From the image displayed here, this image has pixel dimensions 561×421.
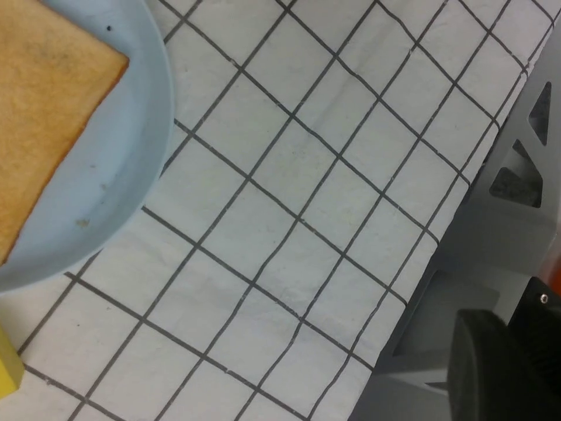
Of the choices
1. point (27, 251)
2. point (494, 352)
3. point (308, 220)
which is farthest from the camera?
point (308, 220)

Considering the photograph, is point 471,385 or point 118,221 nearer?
point 471,385

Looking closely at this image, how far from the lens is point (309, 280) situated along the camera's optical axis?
1.074 feet

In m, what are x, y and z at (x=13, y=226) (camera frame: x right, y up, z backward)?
(-0.126, -0.008, -0.258)

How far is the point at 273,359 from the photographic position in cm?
31.9

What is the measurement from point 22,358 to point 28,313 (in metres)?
0.022

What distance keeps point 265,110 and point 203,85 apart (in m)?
0.039

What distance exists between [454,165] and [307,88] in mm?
121

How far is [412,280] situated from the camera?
35.4 centimetres

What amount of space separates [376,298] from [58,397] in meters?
0.192

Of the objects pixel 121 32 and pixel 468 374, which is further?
pixel 121 32

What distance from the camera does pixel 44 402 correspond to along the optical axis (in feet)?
0.907

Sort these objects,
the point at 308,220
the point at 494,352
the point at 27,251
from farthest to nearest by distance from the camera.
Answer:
the point at 308,220 → the point at 27,251 → the point at 494,352

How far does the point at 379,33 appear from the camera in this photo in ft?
1.134

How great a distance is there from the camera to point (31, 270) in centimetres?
26.3

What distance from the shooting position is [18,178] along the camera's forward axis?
0.838ft

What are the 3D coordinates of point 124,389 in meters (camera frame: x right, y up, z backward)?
(-0.084, -0.096, -0.289)

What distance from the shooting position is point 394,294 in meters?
0.349

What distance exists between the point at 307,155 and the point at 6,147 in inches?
6.37

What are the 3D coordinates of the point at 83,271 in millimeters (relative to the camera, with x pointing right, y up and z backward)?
(-103, -32, -283)

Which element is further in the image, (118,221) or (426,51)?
(426,51)

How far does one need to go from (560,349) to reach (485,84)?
31.8 centimetres

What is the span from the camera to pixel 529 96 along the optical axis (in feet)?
1.535
